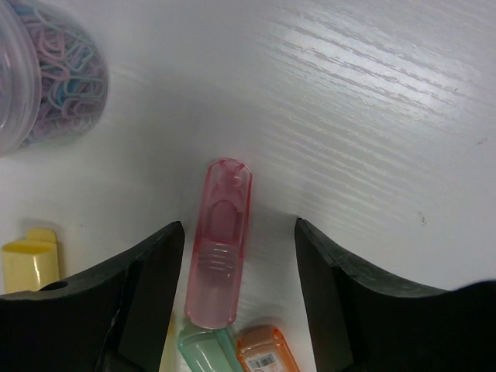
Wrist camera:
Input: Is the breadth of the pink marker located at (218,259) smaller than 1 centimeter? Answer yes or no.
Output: no
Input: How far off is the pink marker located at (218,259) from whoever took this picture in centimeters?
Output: 14.4 centimeters
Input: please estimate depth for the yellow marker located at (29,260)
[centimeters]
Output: 14.6 centimeters
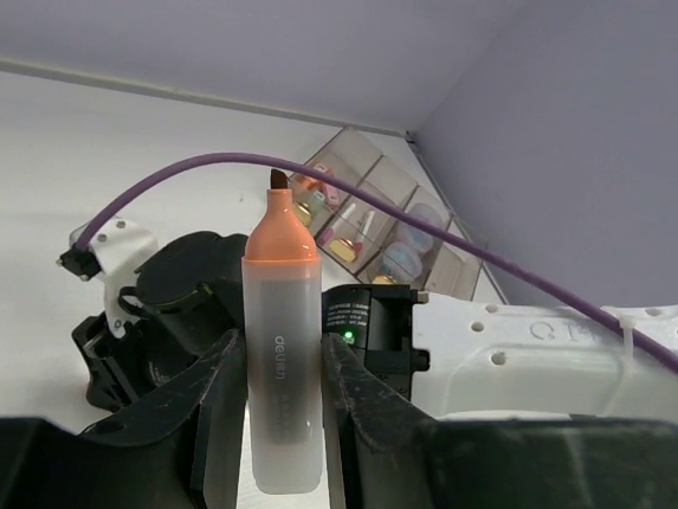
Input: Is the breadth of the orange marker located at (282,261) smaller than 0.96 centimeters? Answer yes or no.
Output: no
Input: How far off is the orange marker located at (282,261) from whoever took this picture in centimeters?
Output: 13.5 centimeters
